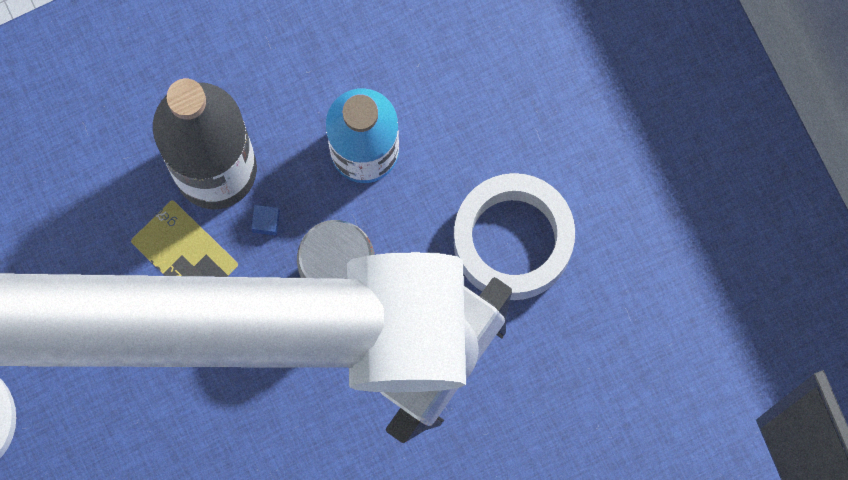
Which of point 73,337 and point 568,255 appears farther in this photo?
point 568,255

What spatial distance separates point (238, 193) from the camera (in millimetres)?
2384

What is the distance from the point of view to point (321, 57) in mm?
2438

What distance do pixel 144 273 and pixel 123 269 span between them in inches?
0.76

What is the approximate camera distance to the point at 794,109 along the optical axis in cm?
243.0

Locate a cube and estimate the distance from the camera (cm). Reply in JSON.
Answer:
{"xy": [265, 220], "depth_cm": 239.2}

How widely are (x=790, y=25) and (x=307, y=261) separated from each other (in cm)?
51.4

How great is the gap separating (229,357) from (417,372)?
0.126 meters

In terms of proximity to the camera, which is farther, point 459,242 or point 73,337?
point 459,242

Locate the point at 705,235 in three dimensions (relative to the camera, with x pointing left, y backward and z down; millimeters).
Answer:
(-254, -2411, -4)

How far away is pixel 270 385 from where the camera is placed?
2389 millimetres

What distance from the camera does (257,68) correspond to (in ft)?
7.995

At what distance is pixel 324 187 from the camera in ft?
7.936

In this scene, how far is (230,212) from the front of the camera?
2415mm

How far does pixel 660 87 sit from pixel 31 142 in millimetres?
575

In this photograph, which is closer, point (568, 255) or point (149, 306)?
point (149, 306)

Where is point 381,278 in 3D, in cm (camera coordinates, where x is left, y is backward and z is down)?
(2.9, -180.4, 2.6)

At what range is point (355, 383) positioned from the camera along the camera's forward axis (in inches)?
71.26
